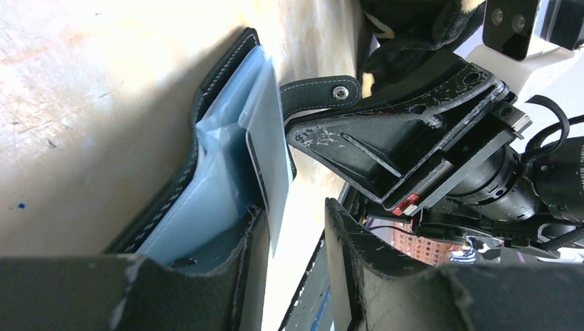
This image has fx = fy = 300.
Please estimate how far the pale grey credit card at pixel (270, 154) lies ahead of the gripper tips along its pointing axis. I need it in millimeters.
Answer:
Roughly 11 mm
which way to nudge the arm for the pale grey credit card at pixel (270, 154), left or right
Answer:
Left
